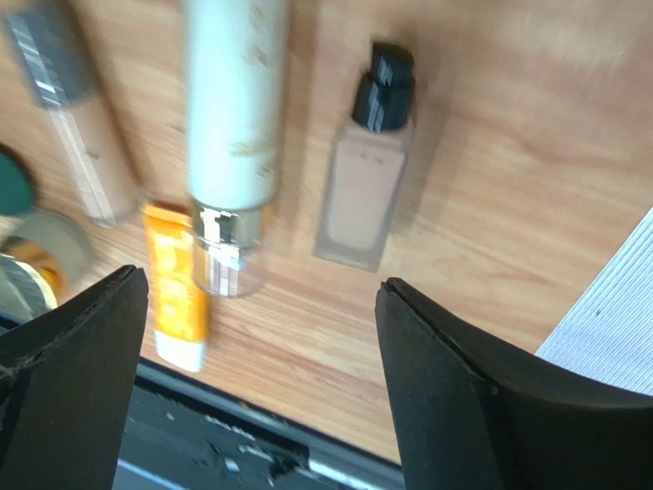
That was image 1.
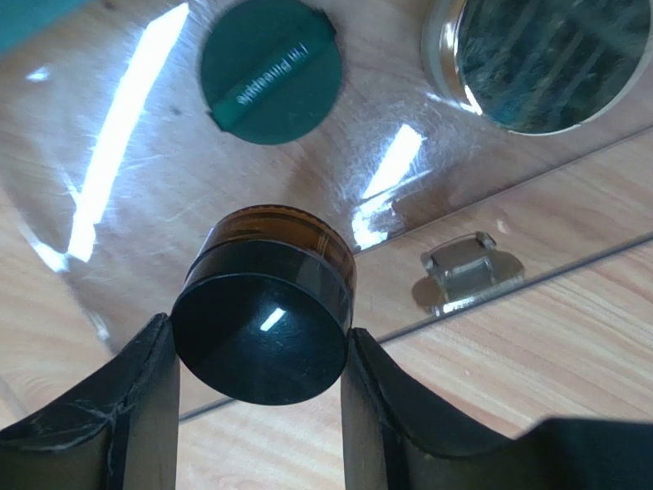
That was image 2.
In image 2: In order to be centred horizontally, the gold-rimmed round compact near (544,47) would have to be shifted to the left.
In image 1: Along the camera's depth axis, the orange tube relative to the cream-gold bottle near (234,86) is farther.
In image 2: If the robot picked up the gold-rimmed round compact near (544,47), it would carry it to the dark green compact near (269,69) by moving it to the left in the frame.
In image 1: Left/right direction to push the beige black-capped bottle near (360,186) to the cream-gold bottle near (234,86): left.
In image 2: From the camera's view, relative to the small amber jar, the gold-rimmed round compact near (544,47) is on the right.
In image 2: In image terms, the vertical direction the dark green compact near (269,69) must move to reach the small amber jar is down.
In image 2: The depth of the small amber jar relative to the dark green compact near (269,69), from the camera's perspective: closer.
